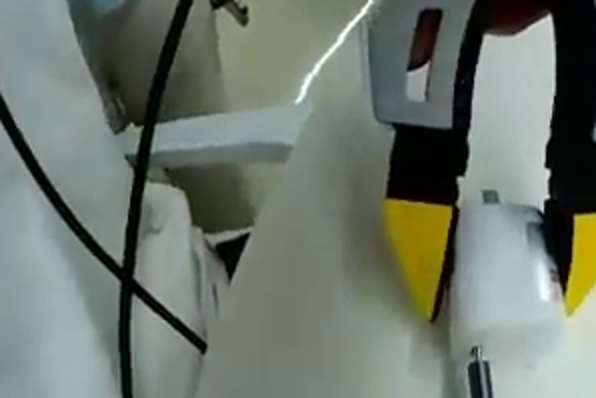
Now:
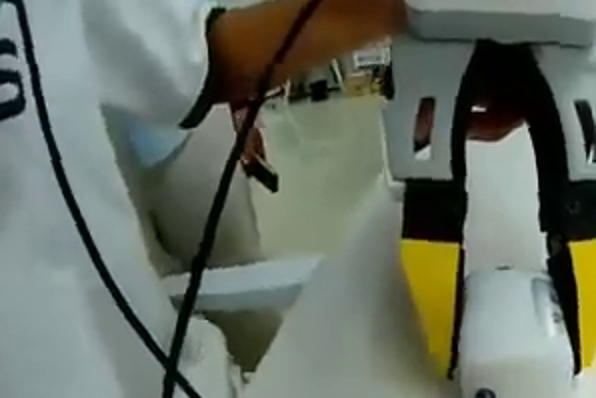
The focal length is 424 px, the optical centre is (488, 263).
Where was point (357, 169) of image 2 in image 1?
out of view
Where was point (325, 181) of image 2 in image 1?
[296, 6]
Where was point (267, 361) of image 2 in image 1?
[239, 279]
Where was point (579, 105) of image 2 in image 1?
out of view
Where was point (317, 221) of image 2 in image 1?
[283, 47]
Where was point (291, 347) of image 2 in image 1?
[263, 257]
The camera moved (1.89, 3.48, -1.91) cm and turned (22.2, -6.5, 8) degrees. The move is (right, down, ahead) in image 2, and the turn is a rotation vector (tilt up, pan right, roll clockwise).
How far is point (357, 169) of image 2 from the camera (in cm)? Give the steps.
Same point in image 1: out of view, so can't triangulate
Estimated depth: about 247.4 cm
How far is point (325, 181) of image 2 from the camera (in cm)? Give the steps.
Same point in image 1: (296, 6)
Lens distortion: too large to triangulate
Estimated depth: about 235.7 cm
